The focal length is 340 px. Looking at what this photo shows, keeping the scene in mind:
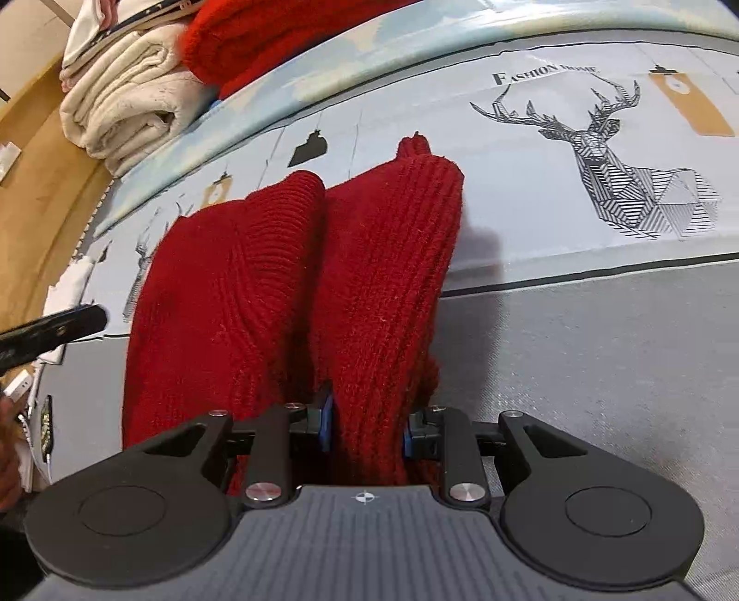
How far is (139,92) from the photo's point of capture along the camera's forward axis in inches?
23.58

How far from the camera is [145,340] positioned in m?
0.215

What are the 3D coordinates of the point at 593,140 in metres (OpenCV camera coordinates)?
(0.185, -0.139, 0.212)

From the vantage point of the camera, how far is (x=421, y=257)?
0.139 meters

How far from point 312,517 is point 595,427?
16.3 cm

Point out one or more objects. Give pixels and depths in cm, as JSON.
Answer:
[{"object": "red knit", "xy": [370, 278], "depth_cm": 14.3}]

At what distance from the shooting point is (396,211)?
0.499 feet

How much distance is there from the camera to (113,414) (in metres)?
0.357

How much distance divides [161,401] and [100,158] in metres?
1.248

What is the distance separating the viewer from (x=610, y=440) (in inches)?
5.46

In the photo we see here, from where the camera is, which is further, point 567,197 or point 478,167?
point 478,167

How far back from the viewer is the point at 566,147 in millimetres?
220

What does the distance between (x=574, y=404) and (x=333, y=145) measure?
13.69 inches

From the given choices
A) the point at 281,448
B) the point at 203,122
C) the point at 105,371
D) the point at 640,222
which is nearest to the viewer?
the point at 281,448

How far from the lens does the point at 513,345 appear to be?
0.186 m

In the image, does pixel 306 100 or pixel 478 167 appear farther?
pixel 306 100

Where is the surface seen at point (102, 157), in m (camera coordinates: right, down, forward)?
(-0.868, -0.505, 0.804)

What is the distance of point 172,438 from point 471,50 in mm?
488
